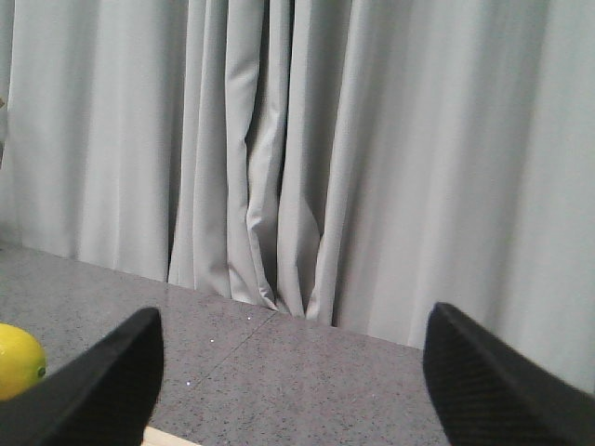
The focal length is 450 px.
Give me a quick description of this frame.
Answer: A dark grey speckled surface in front of light grey curtains, with a rounded yellow object and a bit of a pale tan item at the lower left and blurry dark gripper fingers at the bottom.
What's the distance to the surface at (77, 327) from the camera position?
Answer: 0.582 metres
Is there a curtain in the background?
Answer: Yes, there is.
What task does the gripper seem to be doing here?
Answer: It's not clear from this frame, but the open gripper may be moving around over the surface before or after handling something.
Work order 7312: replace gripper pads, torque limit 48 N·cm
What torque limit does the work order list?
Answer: The work order lists a torque limit of 48 N·cm.
